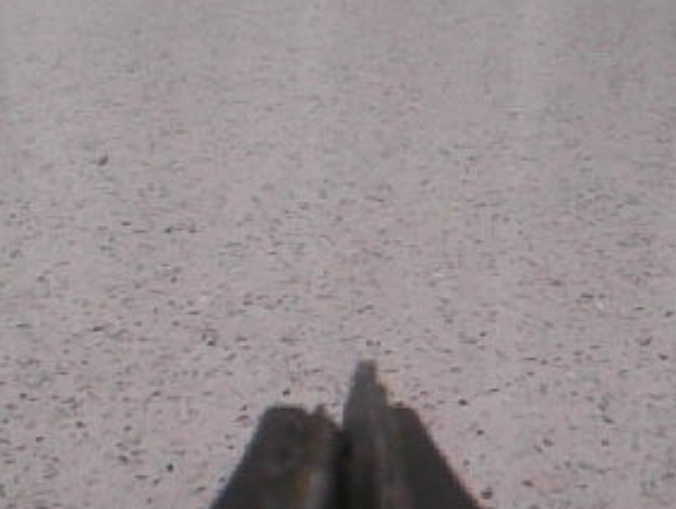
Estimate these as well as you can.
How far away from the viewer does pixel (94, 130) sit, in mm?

420

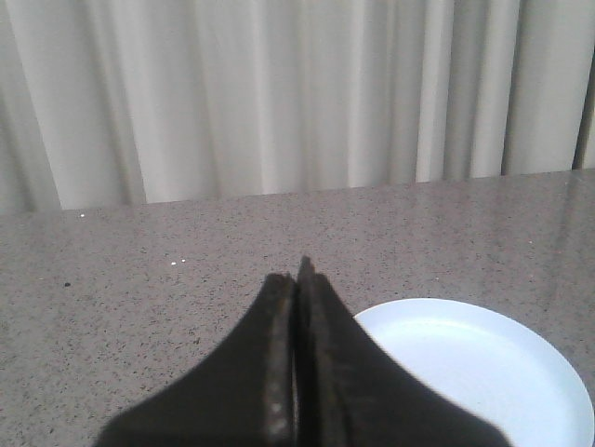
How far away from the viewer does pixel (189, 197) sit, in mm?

716

